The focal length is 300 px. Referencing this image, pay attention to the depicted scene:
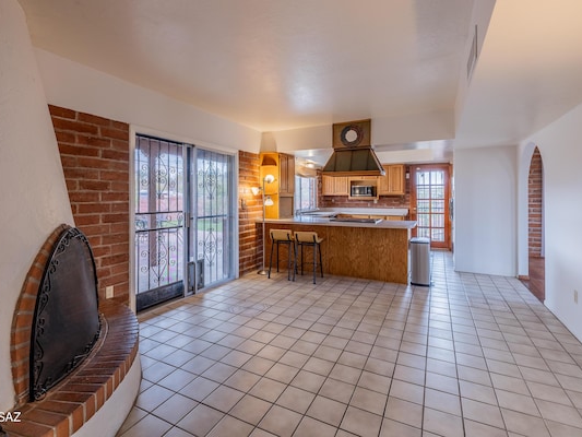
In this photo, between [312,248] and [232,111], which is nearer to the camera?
[232,111]

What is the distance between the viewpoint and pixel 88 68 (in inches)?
111

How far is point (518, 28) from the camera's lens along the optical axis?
1.53m

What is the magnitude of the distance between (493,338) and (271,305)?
2257mm

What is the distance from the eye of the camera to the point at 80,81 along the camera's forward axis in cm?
275

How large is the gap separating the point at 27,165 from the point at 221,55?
1755mm

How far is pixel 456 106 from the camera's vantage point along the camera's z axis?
12.3ft

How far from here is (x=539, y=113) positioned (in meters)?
3.03

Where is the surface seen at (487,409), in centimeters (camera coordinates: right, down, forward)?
(120, 117, 190)

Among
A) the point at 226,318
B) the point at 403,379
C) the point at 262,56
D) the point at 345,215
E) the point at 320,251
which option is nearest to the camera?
the point at 403,379

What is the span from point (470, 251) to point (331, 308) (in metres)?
3.06

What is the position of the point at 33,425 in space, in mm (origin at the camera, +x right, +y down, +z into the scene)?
(-1048, 841, 1196)

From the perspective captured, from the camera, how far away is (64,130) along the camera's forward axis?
8.56ft

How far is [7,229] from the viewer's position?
1.29 meters

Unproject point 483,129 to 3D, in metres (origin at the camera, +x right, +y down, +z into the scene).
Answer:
(2.35, -1.09, 3.81)

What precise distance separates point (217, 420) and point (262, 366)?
24.1 inches

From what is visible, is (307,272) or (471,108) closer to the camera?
(471,108)

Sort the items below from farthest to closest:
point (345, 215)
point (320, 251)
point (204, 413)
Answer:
point (345, 215)
point (320, 251)
point (204, 413)

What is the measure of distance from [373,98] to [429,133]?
1.15 meters

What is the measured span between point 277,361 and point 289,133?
3.94 metres

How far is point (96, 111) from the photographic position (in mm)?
2874

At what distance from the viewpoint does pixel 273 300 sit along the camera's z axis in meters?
3.85
